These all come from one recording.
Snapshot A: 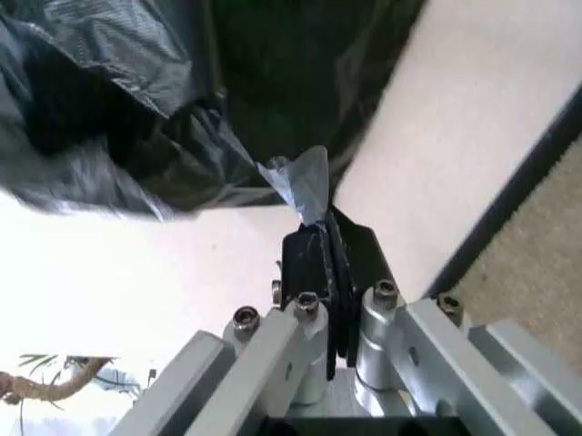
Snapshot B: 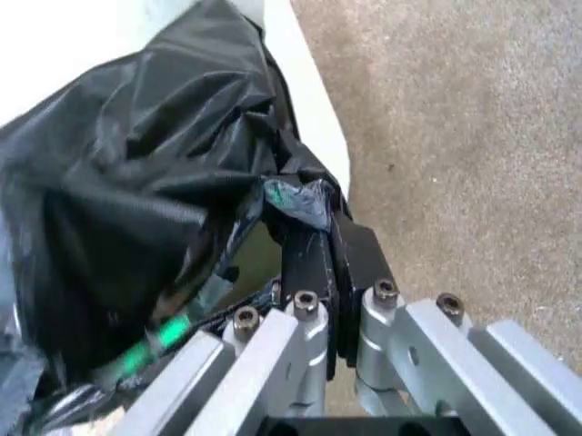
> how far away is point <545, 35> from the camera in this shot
I'd estimate 315 millimetres.
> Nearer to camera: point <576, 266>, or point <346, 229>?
Point <346, 229>.
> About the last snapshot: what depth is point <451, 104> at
Somewhere near 348 millimetres.
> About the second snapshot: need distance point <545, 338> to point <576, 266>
It's about 60 millimetres.
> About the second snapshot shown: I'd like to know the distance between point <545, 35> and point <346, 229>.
Estimated: 358 millimetres.
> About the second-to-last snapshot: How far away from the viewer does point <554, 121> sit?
Maybe 415 millimetres.
